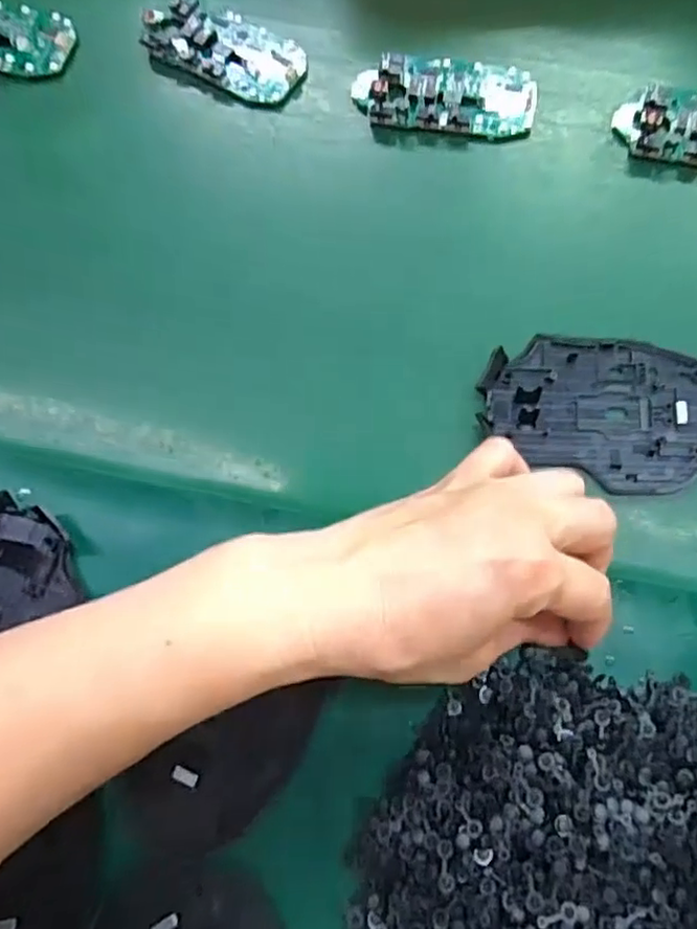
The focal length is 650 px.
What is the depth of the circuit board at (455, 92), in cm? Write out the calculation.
Endpoints: (351, 85), (536, 108)
Actual size ~ 10.1 cm
Size in pixels = sqrt((536 - 351)**2 + (108 - 85)**2) = 186 px
Distance from the camera = focal length * actual size / size in pixels = 650 * 10.1 / 186 = 35.3 cm
